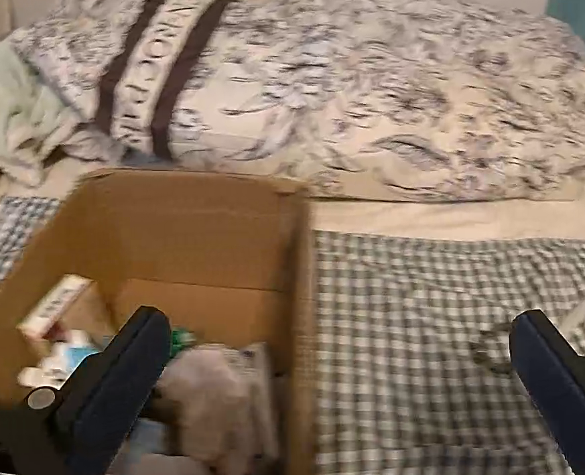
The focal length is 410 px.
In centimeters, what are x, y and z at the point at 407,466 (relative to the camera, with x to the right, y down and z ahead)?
(9.0, 19.6, 30.0)

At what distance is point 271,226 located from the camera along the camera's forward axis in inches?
15.36

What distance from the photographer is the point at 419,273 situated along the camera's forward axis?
1.613ft

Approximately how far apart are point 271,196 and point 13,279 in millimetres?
234

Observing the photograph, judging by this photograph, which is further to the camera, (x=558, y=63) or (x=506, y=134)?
(x=558, y=63)

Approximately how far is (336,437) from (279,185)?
0.224 metres

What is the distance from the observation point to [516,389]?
359mm

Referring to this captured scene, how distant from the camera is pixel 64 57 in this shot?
0.517 metres

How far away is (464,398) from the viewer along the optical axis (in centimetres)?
35.7

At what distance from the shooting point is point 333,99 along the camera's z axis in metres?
0.543

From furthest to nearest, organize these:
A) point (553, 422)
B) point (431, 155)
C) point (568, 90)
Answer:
1. point (568, 90)
2. point (431, 155)
3. point (553, 422)

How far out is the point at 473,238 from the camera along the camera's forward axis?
21.27 inches

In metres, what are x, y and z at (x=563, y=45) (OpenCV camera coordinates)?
(0.580, -0.407, 0.678)

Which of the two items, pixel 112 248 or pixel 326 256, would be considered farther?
pixel 326 256

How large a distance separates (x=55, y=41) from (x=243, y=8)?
12.33 inches

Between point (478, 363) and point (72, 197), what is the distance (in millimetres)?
430

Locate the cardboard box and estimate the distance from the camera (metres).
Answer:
(168, 244), 0.419 metres

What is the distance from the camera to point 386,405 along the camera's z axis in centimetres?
35.3
